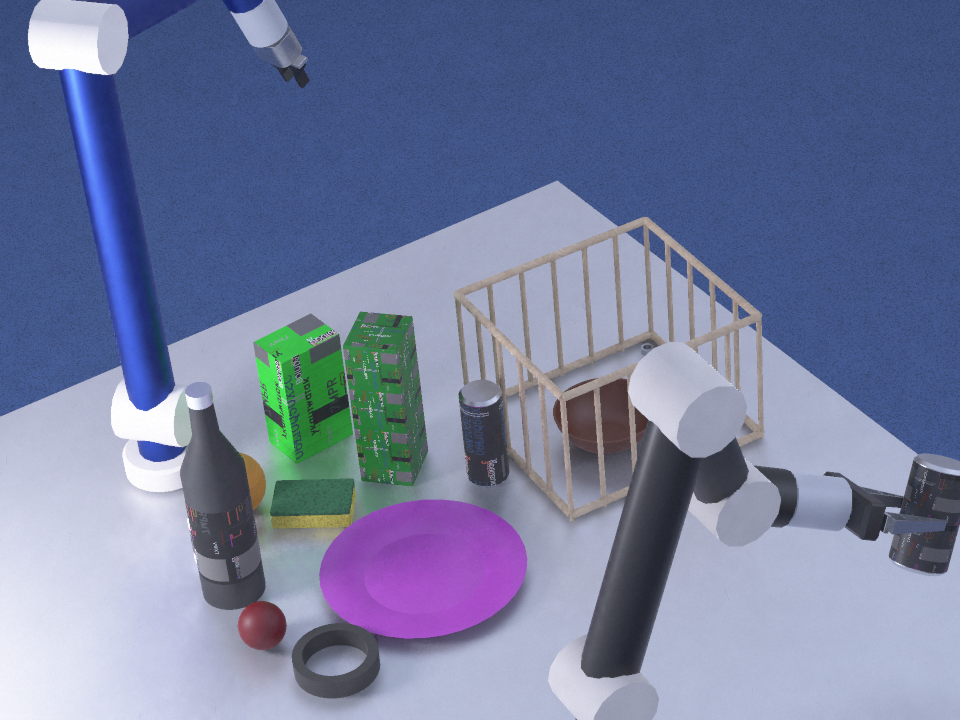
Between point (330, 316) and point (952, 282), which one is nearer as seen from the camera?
point (330, 316)

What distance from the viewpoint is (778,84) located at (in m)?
5.693

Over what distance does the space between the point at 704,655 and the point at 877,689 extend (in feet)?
0.658

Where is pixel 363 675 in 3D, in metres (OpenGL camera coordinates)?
(-0.132, -0.358, -2.996)

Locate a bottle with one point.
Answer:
(219, 509)

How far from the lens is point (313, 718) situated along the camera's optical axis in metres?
2.976

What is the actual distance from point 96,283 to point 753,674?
2.607 m

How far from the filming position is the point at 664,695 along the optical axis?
9.714 feet

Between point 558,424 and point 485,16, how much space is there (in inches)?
113.04

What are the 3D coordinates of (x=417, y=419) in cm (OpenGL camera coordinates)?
(-7.8, -7.4, -328.2)

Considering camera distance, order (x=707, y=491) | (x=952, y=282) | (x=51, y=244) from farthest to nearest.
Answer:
(x=51, y=244), (x=952, y=282), (x=707, y=491)

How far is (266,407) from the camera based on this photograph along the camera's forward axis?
334.4 centimetres

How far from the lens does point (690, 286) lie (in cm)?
333.5

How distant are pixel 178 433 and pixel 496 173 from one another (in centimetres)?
231.4

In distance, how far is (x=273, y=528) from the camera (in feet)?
10.655

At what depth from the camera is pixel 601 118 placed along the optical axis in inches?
222.06

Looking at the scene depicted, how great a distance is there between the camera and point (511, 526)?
3.193 meters
